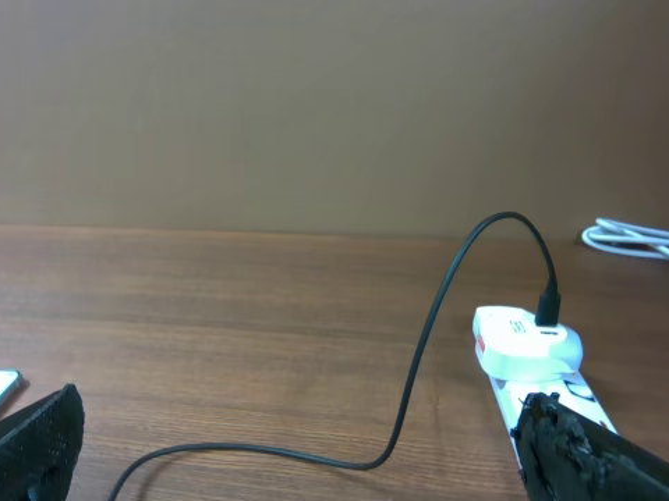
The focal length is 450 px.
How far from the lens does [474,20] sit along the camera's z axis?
0.520m

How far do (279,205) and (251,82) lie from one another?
0.165 m

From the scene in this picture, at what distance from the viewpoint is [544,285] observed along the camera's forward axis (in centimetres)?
52.7

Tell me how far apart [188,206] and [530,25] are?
18.95 inches

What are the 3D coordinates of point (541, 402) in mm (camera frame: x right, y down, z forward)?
(40, 30, 91)

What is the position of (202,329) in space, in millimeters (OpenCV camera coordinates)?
(-128, 76, 431)

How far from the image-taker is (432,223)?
63.7cm

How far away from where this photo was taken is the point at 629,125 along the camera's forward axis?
57.2 cm

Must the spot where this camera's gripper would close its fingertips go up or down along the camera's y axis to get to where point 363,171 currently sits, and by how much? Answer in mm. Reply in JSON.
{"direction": "up", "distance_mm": 139}

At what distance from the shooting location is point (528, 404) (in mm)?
96

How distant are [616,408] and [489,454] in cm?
11.9

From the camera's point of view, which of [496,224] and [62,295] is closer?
[62,295]

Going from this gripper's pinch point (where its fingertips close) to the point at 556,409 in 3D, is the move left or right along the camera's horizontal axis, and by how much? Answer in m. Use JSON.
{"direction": "right", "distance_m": 0.048}

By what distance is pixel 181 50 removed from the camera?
53.8 cm

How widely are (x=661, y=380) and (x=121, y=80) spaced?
0.650m

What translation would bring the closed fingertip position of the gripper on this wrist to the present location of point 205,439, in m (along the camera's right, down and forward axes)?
(-0.084, 0.099, 0.218)

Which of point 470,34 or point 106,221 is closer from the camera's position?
point 470,34

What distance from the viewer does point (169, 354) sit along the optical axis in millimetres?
394

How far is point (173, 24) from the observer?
52.4 cm

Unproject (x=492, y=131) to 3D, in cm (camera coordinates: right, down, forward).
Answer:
(19.6, -14.9, 57.8)

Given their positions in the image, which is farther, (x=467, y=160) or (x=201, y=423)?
(x=467, y=160)

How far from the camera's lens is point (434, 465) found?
304 millimetres

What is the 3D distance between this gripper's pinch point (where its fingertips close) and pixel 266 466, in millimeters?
232

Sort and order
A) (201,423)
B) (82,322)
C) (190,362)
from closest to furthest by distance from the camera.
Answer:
(201,423)
(190,362)
(82,322)

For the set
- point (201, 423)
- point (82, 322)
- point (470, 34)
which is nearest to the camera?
point (201, 423)

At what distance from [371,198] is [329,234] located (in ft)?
0.252

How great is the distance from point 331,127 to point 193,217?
23.6cm
